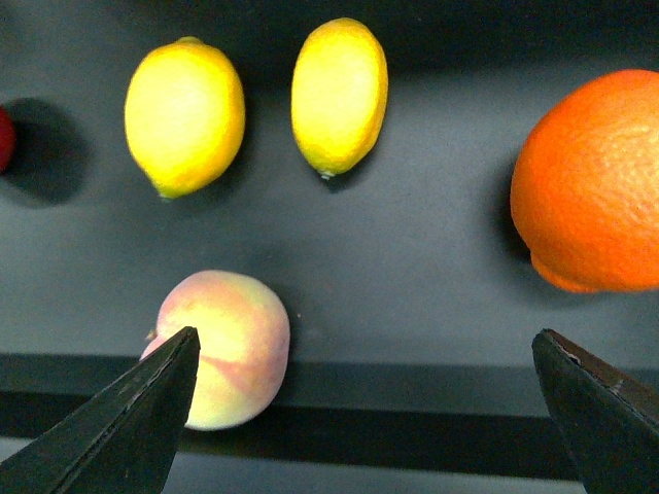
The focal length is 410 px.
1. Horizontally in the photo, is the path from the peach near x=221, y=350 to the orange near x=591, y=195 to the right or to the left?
Right
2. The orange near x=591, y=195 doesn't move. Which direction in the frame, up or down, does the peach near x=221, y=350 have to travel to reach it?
Up
